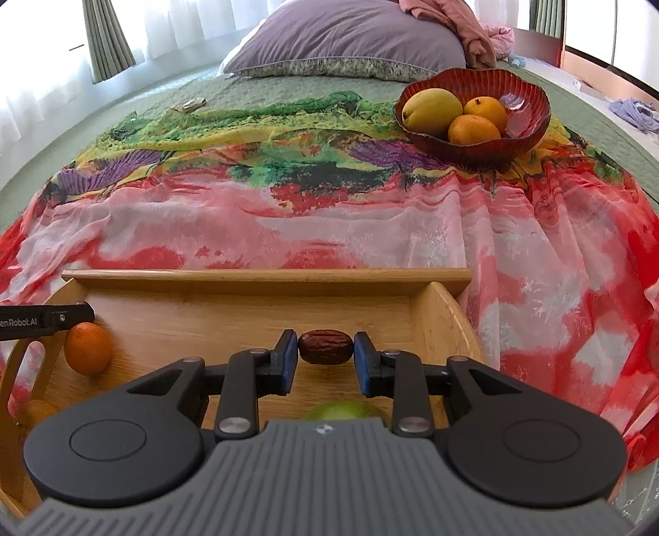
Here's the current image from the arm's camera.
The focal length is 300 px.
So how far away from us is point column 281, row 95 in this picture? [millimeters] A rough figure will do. About 589 millimeters from the camera.
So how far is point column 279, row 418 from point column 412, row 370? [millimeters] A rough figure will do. Close to 106 millimeters.
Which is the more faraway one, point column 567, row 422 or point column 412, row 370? The more distant is point column 412, row 370.
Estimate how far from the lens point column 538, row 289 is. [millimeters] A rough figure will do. Roughly 194 millimeters.
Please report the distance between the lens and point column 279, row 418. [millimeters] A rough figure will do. Point column 279, row 418 sits about 158 millimeters away.
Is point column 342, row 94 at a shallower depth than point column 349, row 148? nope
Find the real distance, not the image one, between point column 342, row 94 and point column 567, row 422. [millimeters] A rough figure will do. Just about 577 millimeters.
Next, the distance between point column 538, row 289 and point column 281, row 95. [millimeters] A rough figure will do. 605 millimeters or so.
